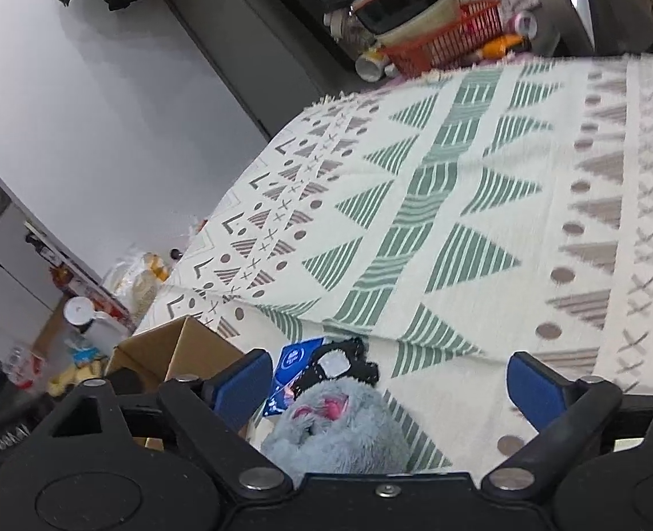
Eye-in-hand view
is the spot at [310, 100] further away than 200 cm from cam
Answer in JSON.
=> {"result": false}
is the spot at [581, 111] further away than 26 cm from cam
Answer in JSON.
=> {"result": true}
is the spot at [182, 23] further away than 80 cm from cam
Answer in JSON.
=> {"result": true}
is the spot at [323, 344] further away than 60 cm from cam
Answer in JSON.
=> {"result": false}
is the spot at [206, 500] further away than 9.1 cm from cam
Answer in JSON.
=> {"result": false}
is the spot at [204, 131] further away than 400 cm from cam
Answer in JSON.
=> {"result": false}
